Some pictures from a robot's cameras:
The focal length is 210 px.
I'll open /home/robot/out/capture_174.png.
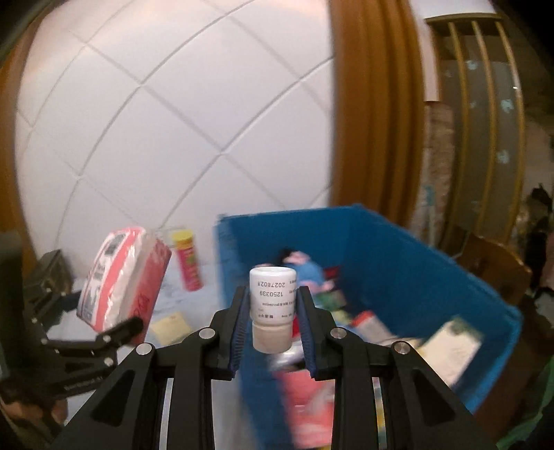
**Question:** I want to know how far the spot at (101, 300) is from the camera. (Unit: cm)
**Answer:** Maybe 13.4 cm.

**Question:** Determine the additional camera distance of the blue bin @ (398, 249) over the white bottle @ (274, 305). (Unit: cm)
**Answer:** by 32.5 cm

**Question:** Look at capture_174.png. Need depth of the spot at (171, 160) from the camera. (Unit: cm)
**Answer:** 66.1 cm from the camera.

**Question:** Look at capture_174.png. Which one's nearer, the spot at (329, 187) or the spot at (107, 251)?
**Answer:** The spot at (107, 251), by the look of it.

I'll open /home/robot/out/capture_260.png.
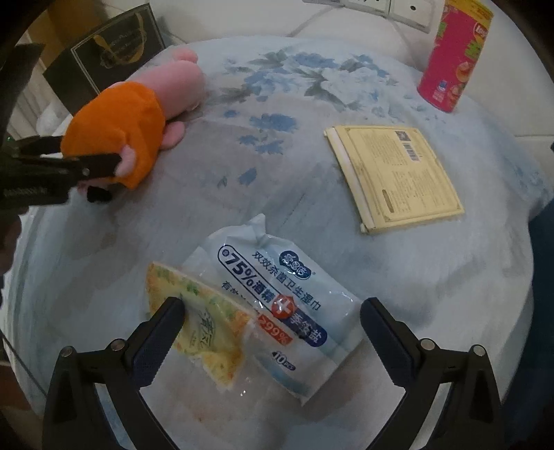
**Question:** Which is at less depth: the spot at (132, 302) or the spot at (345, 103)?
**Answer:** The spot at (132, 302) is closer to the camera.

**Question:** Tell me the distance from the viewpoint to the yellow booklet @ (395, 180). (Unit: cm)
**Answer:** Approximately 13.7 cm.

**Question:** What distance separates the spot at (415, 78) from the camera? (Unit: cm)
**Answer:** The spot at (415, 78) sits about 21.9 cm away.

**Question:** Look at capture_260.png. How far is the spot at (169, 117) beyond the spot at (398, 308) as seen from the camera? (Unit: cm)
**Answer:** 6.6 cm, approximately.

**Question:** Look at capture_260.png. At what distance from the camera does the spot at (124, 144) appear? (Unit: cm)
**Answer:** The spot at (124, 144) sits about 12.4 cm away.

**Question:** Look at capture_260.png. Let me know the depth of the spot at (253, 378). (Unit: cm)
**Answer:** Around 10.6 cm.

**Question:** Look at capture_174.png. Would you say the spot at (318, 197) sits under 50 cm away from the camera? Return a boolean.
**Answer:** false

